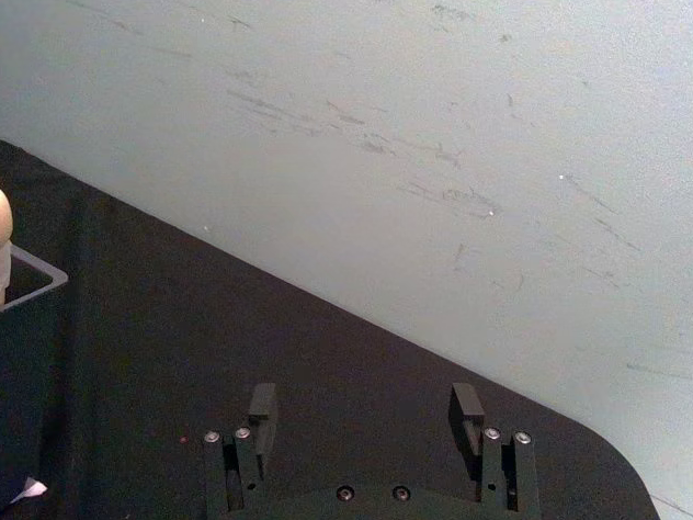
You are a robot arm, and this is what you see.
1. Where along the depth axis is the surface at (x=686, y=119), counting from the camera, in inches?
12.6 in.
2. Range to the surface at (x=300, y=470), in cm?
28.1 cm.
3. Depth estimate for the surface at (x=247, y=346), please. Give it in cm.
35.2 cm.
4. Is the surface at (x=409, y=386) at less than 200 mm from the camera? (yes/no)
No.
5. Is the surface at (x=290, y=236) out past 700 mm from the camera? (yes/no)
No.
